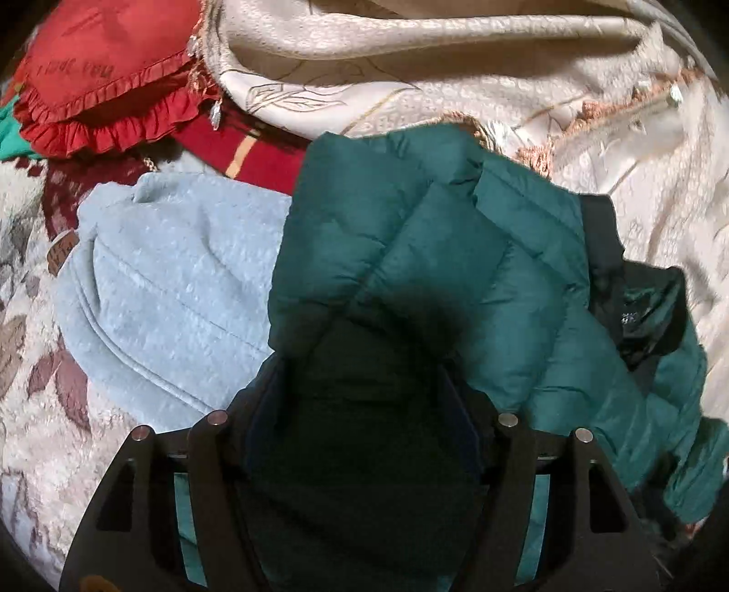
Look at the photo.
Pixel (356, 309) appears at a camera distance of 10.3 centimeters.
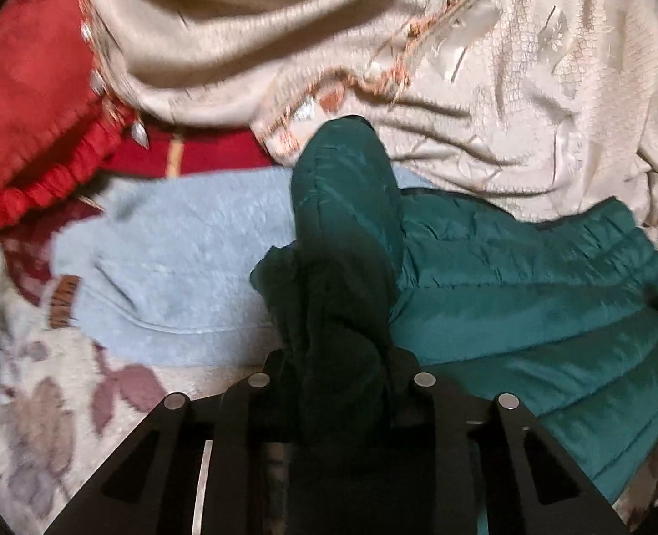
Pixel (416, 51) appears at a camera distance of 22.5 centimeters.
